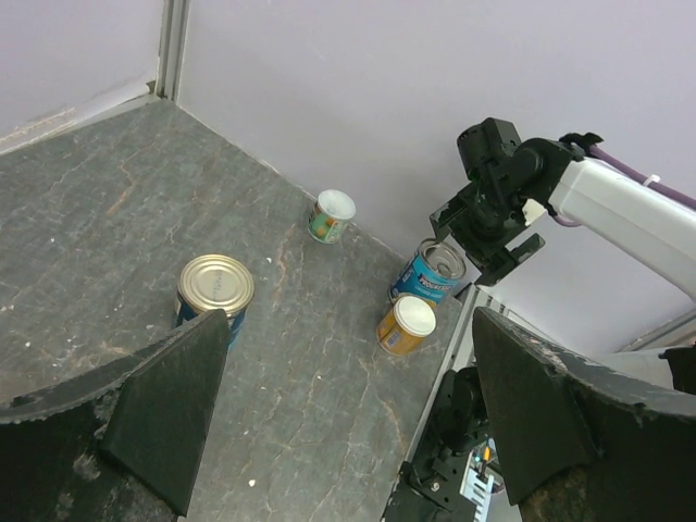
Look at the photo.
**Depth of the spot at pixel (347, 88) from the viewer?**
0.716 metres

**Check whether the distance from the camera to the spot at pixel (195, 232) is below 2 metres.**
yes

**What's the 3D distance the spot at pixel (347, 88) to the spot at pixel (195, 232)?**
0.346 metres

